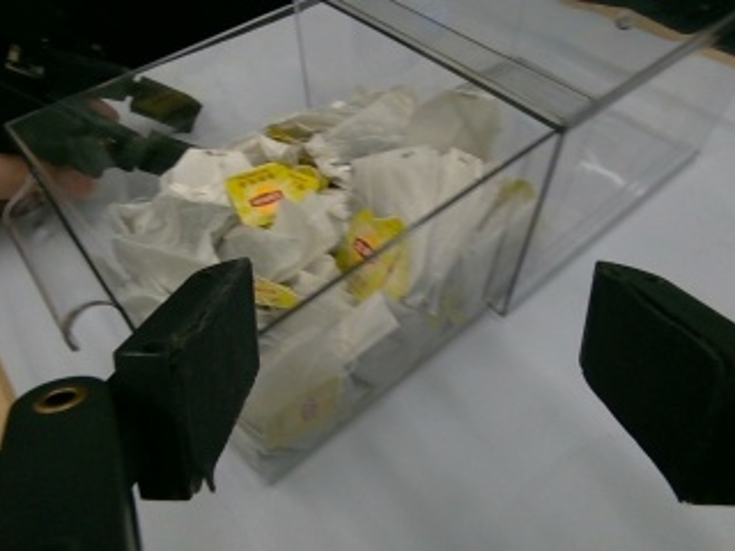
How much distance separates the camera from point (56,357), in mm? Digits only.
242
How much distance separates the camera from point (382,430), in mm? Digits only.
211
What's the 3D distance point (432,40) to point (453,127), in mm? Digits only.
34
